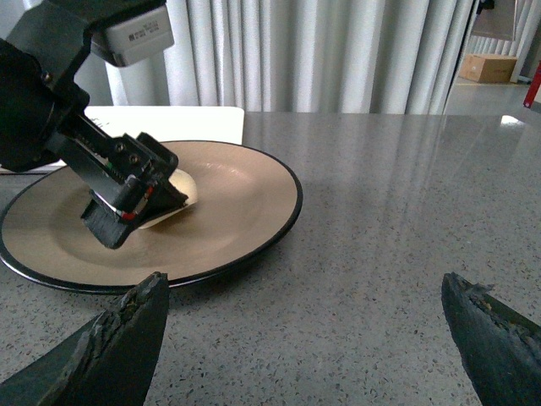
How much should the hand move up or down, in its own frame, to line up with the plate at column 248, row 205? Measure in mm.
81 down
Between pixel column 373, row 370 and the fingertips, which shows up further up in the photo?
the fingertips
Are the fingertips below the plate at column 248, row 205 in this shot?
yes
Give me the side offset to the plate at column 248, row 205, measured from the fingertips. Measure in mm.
28 left
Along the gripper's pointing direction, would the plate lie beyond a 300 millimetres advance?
no
